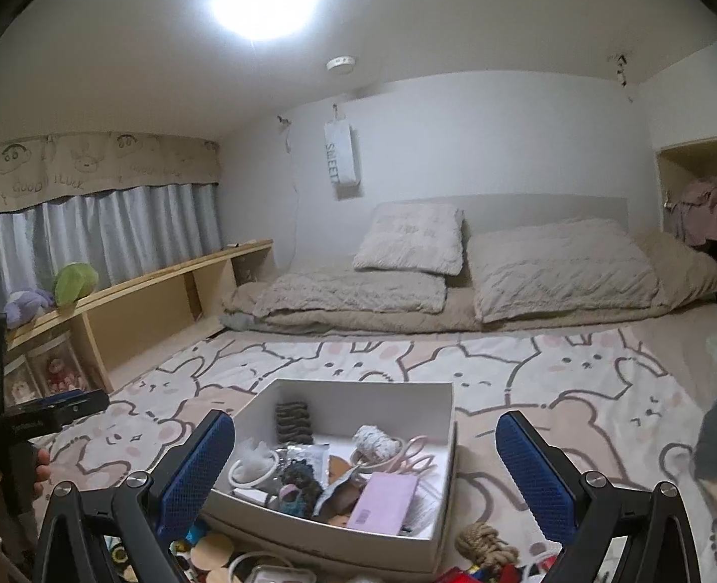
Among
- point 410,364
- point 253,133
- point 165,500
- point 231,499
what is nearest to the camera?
point 165,500

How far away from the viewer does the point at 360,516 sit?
29.1cm

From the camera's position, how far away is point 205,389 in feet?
2.40

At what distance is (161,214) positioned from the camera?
119.1 centimetres

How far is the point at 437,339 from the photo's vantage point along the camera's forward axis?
853 millimetres

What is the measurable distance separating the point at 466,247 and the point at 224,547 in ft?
3.96

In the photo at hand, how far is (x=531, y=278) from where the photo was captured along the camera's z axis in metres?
0.84

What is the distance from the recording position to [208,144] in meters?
1.44

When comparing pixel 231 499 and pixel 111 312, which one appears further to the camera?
pixel 111 312

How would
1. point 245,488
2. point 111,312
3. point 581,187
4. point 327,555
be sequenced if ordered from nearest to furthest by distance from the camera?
point 327,555
point 245,488
point 111,312
point 581,187

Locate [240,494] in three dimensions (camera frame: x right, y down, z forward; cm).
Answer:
(-15.7, 25.7, 31.6)

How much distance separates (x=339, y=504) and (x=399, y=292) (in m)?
0.76

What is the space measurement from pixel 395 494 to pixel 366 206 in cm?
122.6

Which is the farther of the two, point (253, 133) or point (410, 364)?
point (253, 133)

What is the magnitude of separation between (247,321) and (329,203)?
2.174ft

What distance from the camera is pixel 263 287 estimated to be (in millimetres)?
1208

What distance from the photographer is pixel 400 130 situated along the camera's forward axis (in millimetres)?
1221

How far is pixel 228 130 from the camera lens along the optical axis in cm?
140.0

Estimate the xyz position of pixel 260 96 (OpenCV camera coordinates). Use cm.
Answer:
(-43.3, -86.9, 112.5)

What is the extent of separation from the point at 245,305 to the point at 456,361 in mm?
819

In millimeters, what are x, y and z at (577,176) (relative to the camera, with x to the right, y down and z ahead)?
(930, -527, 1029)

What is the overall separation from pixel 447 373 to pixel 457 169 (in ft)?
2.98
